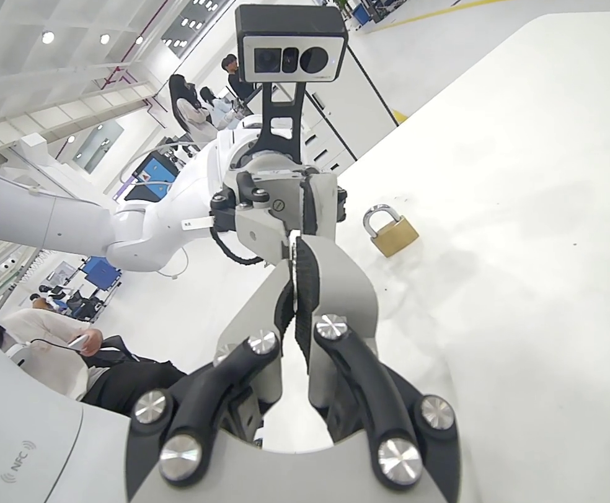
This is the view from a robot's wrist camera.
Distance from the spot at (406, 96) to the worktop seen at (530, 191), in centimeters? 267.8 centimeters
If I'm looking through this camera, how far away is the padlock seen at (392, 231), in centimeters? 34.1 centimeters
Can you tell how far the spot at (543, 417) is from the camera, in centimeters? 17.0 centimeters
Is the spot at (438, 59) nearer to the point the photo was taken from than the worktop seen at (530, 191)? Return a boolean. false
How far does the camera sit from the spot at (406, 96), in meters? 2.557 meters
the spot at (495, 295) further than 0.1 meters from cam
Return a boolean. true
